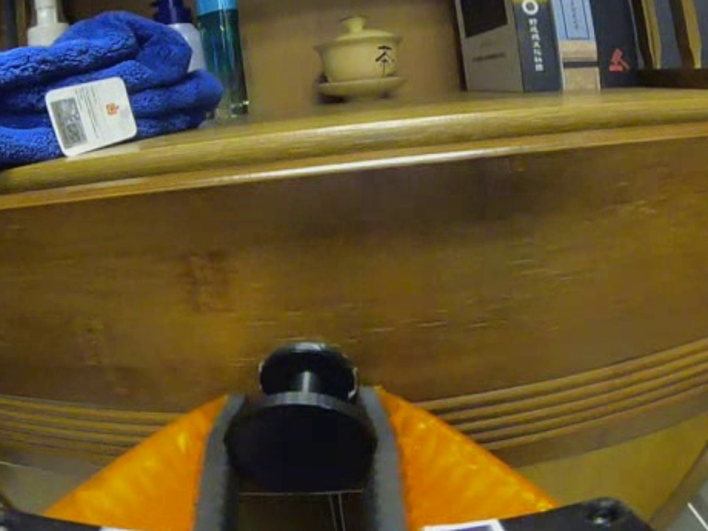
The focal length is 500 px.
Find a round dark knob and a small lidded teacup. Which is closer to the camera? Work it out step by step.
Round dark knob: at (303, 430), depth ≈ 10.9 cm
Small lidded teacup: at (359, 57), depth ≈ 45.7 cm
Depths: 10.9 < 45.7
Closer to the camera: round dark knob
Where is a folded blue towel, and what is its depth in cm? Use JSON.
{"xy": [26, 99], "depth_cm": 20.3}
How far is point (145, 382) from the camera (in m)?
0.157
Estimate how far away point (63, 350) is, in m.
0.157
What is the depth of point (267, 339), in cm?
15.0
